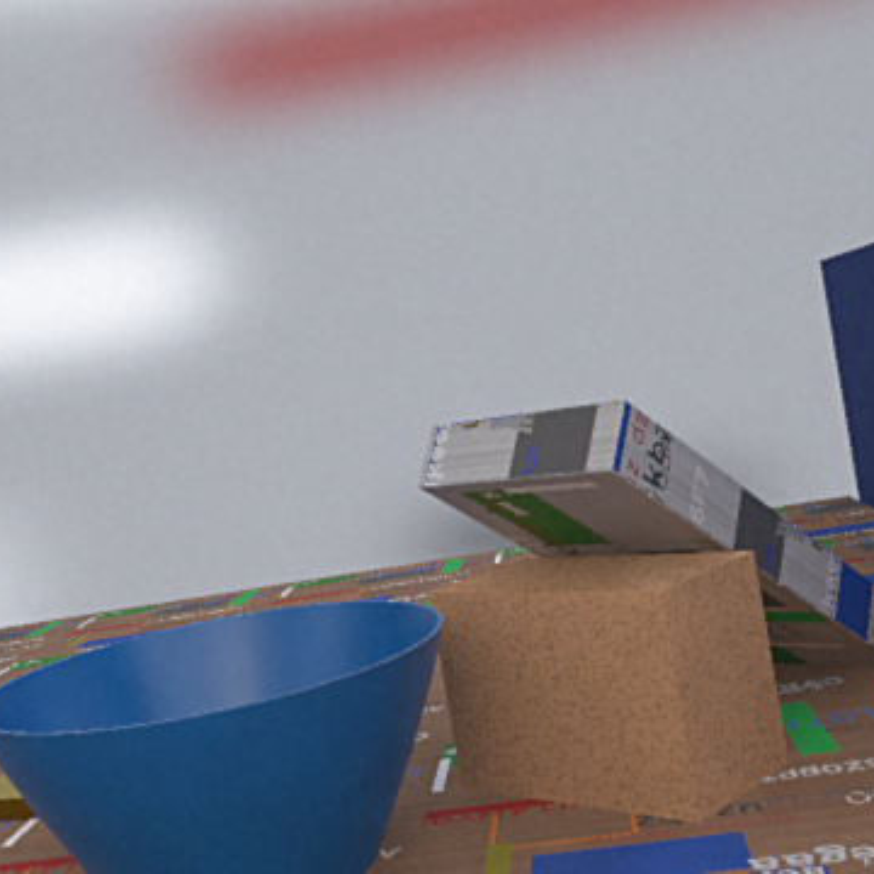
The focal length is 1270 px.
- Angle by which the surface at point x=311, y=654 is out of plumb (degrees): 23
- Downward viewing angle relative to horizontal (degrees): 3
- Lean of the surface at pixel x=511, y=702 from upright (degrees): 0
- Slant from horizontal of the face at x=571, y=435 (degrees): 57
